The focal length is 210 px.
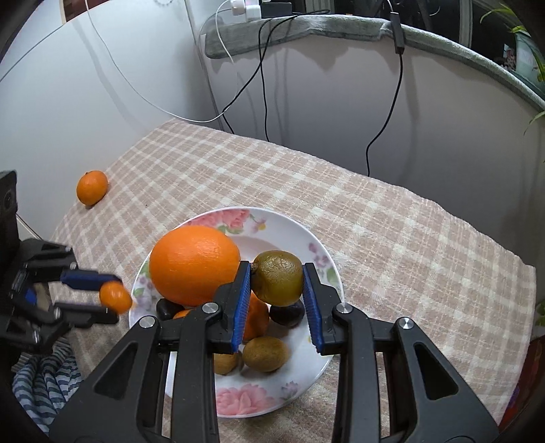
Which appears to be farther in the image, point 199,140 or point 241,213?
point 199,140

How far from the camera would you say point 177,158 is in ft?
1.067

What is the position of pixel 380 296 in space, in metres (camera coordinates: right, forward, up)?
(0.093, 0.157, -0.071)

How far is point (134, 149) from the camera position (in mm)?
389

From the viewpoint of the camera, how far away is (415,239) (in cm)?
18.4

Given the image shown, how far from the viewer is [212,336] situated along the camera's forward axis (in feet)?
0.215

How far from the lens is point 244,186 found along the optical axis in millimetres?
261

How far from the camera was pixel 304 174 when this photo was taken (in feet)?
0.853

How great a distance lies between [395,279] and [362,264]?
3.7 cm

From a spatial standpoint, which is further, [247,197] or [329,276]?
[247,197]

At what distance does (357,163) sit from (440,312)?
13.48 inches

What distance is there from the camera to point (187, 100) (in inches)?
19.00

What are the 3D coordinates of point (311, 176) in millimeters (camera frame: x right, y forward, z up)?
(47, 256, 49)

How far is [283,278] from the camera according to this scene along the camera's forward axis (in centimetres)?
10.7

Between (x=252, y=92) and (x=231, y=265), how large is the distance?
450 millimetres

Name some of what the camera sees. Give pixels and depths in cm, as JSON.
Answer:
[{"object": "plate", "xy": [320, 259], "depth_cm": 15.7}, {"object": "kiwi", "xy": [277, 278], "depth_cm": 10.8}]

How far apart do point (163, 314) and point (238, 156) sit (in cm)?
23.5

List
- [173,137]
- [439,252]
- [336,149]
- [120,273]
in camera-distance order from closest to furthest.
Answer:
[439,252] → [120,273] → [173,137] → [336,149]
